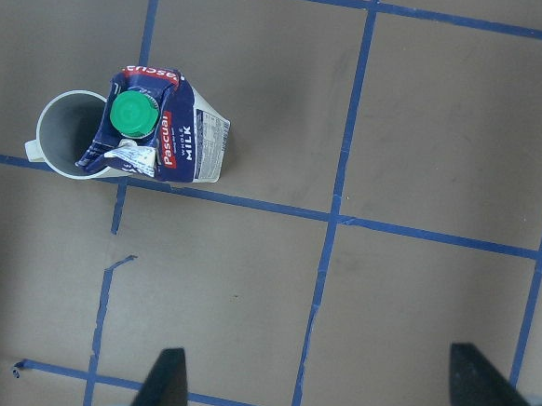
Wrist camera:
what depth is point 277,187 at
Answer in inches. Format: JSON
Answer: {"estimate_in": 19.6}
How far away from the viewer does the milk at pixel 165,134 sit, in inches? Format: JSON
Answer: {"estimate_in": 12.6}
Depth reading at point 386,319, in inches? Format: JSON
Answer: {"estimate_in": 19.6}
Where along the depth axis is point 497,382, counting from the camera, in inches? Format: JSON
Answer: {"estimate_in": 4.6}
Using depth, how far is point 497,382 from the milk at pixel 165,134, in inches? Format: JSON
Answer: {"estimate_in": 10.5}
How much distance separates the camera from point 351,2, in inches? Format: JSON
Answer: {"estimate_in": 18.8}
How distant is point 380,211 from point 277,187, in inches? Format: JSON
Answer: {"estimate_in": 4.8}
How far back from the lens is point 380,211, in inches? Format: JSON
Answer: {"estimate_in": 19.3}
